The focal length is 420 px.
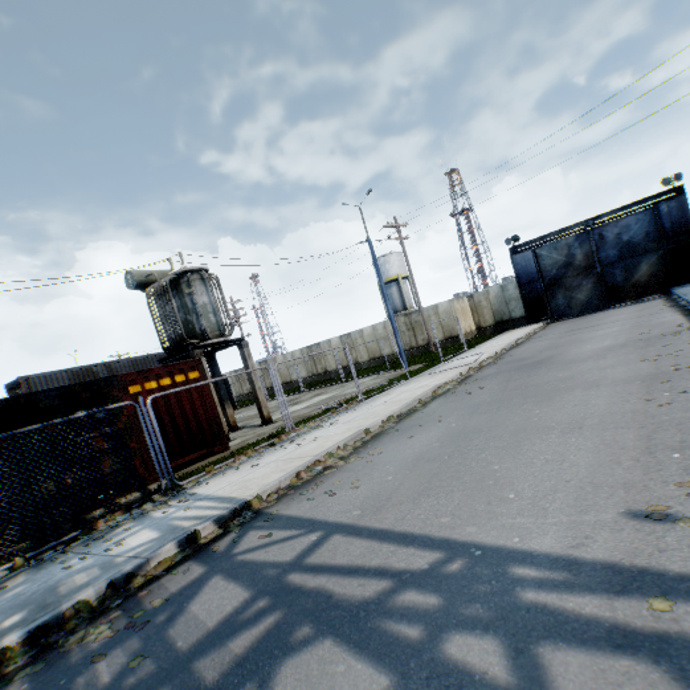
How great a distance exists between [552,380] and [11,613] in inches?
415

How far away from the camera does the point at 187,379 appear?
1296 cm

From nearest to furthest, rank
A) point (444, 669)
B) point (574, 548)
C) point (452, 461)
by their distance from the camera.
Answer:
point (444, 669) < point (574, 548) < point (452, 461)

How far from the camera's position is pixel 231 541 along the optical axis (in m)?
5.91

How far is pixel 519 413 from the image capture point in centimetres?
789

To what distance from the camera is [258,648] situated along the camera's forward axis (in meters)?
3.30

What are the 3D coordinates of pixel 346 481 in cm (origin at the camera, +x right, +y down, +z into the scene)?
(4, 232, 702)

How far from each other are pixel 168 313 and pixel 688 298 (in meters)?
21.1

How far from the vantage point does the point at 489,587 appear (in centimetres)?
311

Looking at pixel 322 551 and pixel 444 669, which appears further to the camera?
pixel 322 551

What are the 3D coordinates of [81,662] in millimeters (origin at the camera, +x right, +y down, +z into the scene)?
(-2444, 2977, 3951)

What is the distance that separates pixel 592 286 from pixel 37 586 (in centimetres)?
3287

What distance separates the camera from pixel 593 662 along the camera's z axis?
7.12ft

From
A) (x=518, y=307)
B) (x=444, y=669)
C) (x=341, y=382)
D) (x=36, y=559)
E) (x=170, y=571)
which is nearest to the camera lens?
(x=444, y=669)

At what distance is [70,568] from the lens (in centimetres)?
626

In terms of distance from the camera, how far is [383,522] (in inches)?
194

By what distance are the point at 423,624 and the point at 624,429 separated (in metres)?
4.18

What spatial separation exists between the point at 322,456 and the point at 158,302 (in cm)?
1166

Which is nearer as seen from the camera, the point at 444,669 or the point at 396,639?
the point at 444,669

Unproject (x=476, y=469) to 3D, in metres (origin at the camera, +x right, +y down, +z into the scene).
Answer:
(1.84, 1.76, 5.69)

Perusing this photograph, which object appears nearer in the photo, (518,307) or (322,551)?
(322,551)

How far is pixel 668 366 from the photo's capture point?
316 inches

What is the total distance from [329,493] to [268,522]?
1029mm
